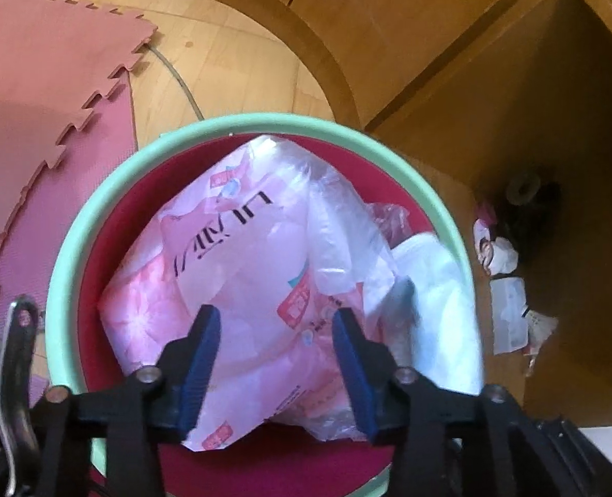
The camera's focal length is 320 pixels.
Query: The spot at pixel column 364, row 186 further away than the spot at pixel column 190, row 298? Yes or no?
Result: yes
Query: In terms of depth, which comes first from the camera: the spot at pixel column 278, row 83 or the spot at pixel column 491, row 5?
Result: spot at pixel column 491, row 5
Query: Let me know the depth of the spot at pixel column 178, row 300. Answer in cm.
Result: 13.2
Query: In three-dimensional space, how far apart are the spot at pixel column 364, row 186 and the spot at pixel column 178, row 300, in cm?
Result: 14.0
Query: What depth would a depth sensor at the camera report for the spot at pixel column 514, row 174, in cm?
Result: 39.7
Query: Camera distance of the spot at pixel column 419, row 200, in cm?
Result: 20.2
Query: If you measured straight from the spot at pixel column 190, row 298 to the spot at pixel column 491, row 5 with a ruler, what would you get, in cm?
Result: 33.6
